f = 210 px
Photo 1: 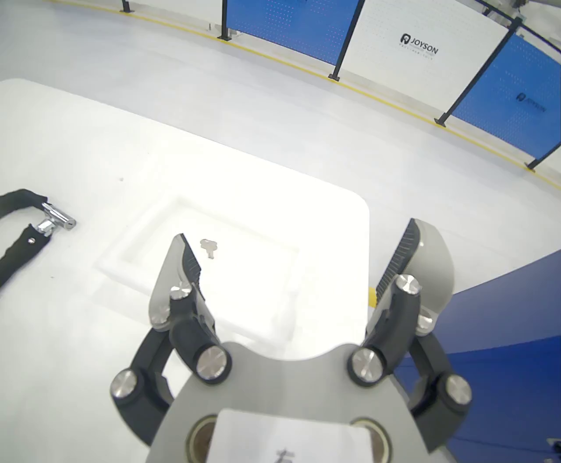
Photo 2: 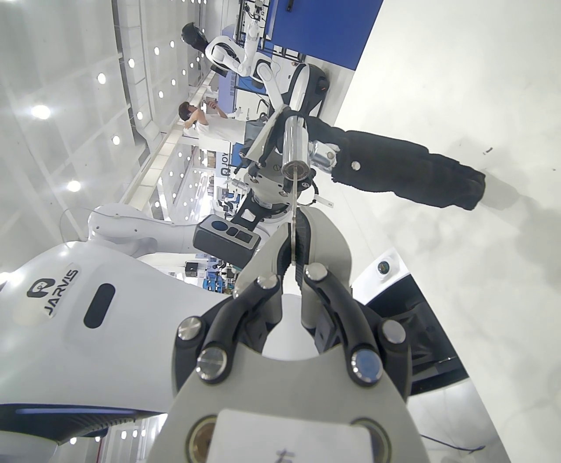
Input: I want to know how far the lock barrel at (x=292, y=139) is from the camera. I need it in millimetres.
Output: 158 mm.
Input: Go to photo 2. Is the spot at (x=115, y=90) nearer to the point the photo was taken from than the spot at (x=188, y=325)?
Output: No.
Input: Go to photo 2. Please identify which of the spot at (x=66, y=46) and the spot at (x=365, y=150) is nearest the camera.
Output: The spot at (x=365, y=150).
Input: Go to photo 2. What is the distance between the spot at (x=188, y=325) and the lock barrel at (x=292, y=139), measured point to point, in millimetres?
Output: 136 mm.
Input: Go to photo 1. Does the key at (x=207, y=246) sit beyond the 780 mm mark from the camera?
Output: No.
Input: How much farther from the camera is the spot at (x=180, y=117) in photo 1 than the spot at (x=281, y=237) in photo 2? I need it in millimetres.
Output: 1503 mm.
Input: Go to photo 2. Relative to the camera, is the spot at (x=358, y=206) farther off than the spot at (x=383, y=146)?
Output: Yes.
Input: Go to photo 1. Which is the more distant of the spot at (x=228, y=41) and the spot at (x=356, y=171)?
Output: The spot at (x=228, y=41).
